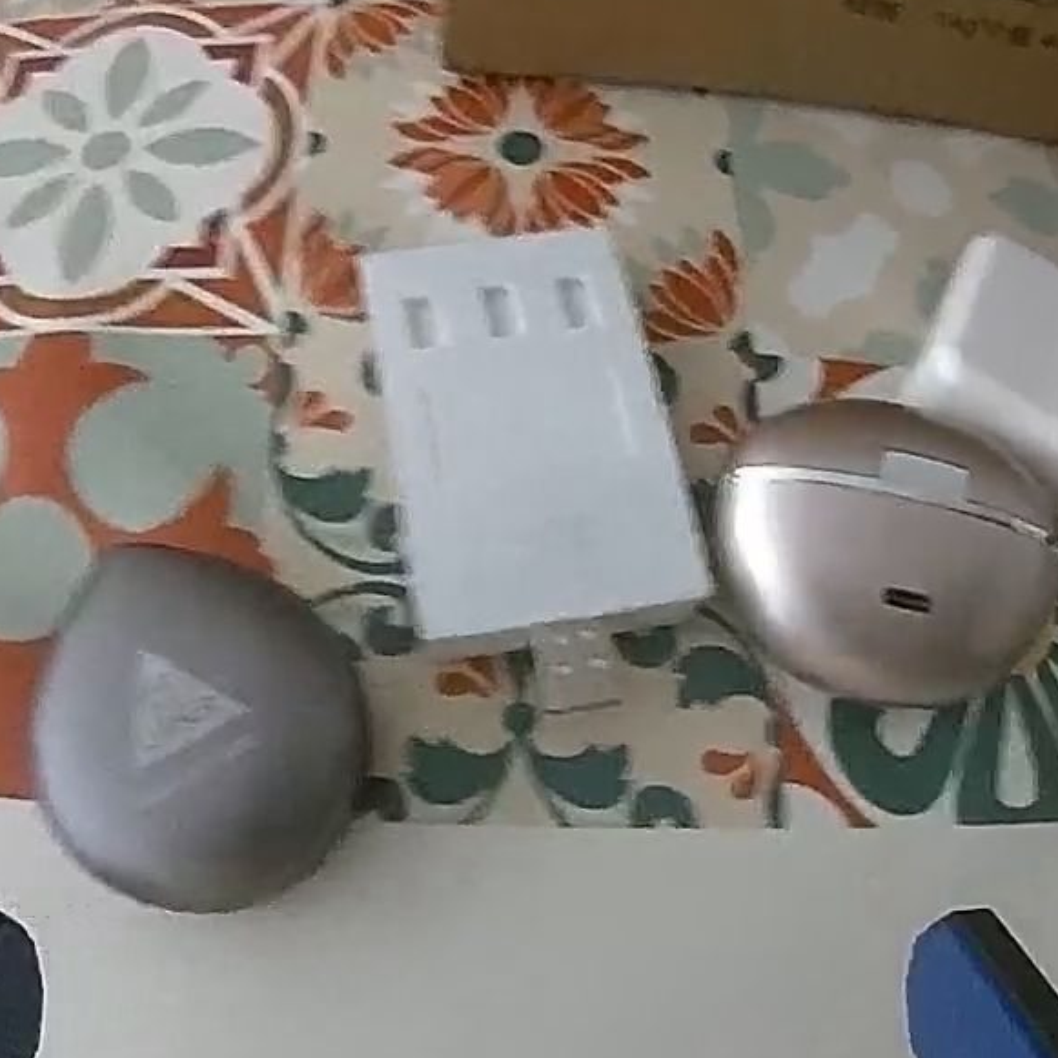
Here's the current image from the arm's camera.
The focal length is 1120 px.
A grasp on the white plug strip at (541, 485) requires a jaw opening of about 4.7 cm.
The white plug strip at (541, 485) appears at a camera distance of 18.4 cm.
